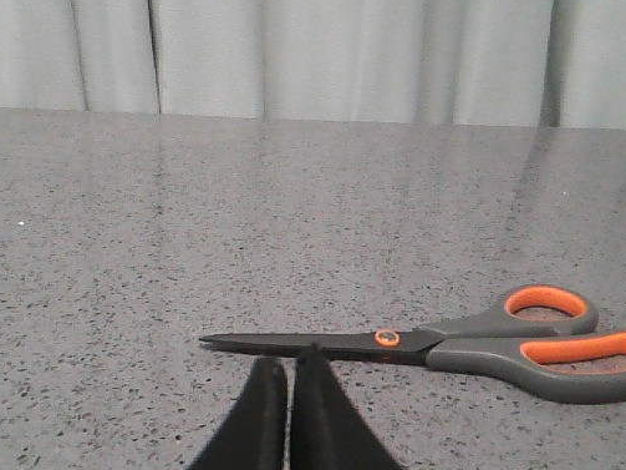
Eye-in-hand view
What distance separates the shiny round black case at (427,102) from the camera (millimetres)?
I'd need a view that shows the shiny round black case, and this one doesn't.
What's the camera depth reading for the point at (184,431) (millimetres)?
221 mm
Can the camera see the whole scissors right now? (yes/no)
yes
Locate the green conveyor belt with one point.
I can't see the green conveyor belt here.
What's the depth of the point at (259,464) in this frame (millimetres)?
78 mm
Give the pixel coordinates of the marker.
I don't see the marker anywhere in the frame.
